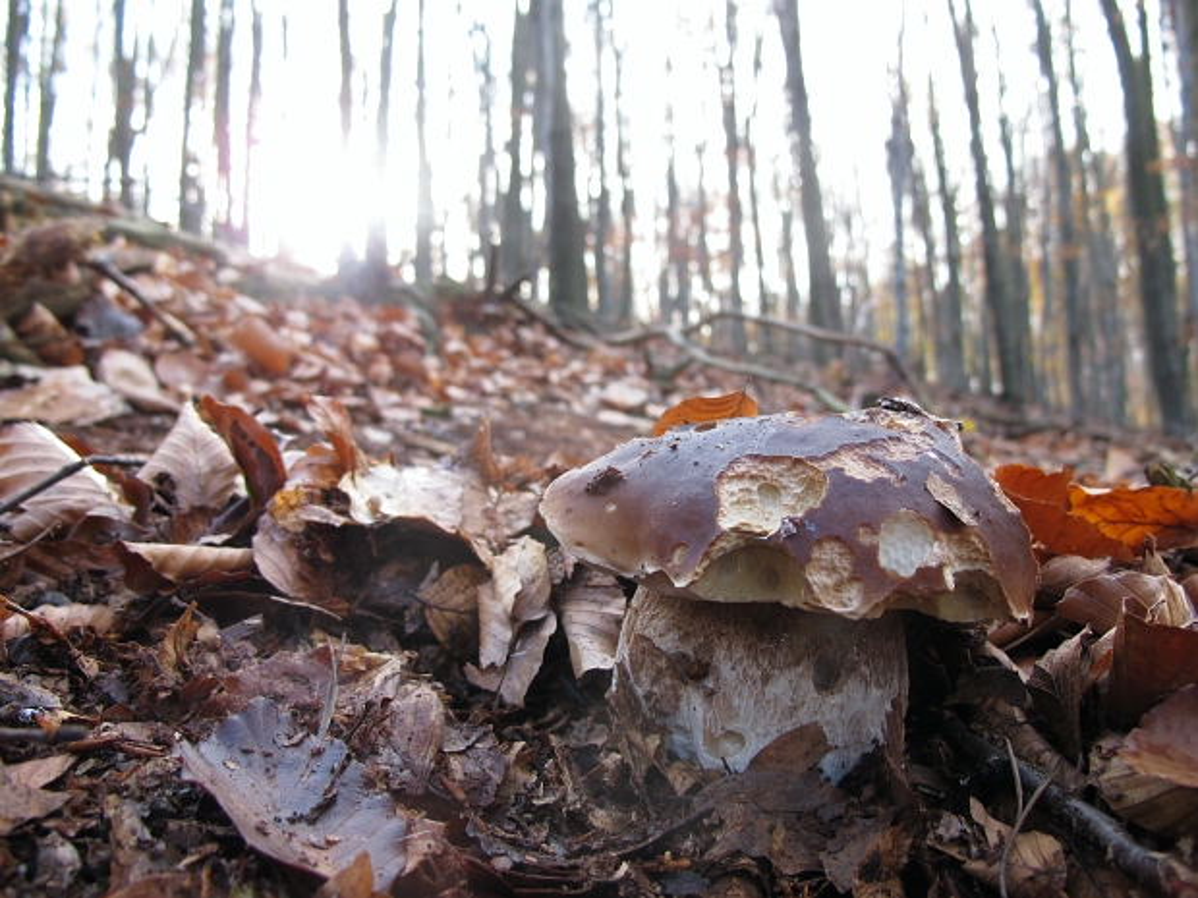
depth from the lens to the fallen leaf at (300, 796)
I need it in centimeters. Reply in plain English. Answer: Seen from the camera, the fallen leaf at (300, 796) lies at a depth of 20.8 cm.
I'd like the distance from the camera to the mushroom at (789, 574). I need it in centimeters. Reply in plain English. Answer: The distance between the lens and the mushroom at (789, 574) is 21.7 cm.
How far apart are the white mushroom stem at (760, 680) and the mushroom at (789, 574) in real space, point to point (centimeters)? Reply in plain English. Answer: Measured point to point, the white mushroom stem at (760, 680) and the mushroom at (789, 574) are 4.0 cm apart.
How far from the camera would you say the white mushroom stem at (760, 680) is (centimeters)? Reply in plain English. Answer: The white mushroom stem at (760, 680) has a depth from the camera of 24.1 cm.
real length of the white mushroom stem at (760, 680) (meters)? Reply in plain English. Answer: The longest measurement of the white mushroom stem at (760, 680) is around 0.076 m.
